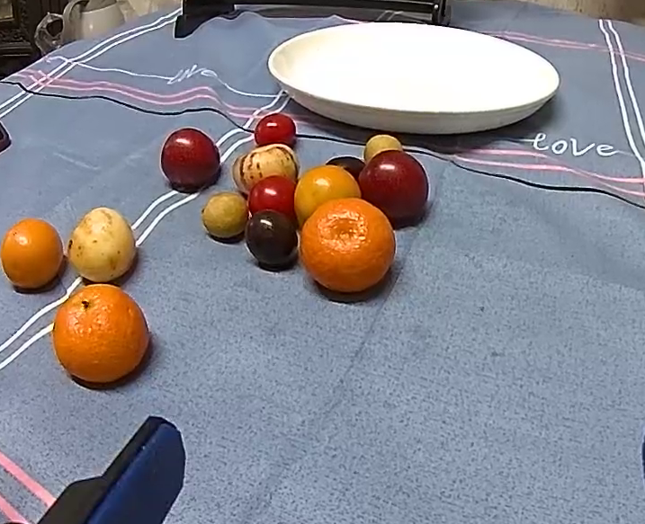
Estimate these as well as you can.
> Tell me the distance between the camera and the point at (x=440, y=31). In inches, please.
21.4 in
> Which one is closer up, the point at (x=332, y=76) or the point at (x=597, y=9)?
The point at (x=332, y=76)
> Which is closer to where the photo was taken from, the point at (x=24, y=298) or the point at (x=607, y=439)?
The point at (x=607, y=439)
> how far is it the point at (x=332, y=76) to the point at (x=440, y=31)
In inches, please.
5.6 in
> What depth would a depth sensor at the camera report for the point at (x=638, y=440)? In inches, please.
7.2 in
